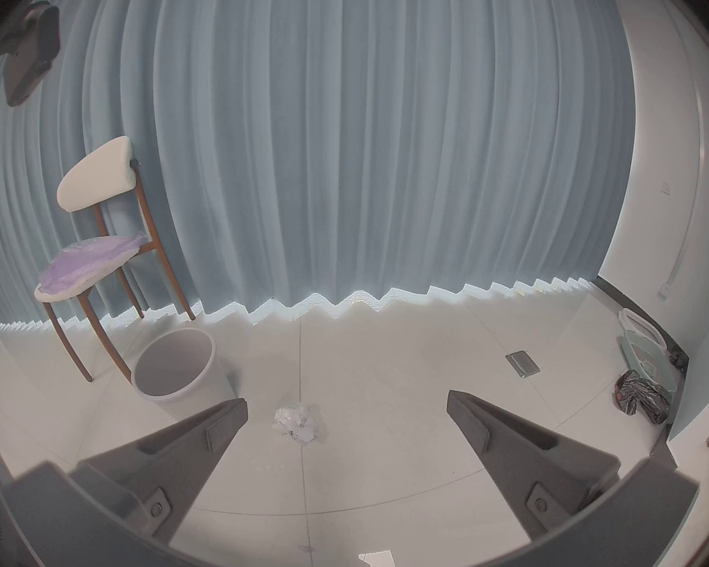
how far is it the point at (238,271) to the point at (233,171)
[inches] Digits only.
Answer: 14.1
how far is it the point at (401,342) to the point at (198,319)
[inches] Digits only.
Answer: 35.4
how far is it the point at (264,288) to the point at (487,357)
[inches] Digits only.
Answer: 36.8
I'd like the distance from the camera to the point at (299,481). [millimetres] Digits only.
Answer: 384
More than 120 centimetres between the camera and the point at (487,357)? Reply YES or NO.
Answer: NO
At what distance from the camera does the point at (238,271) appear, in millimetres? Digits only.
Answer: 773
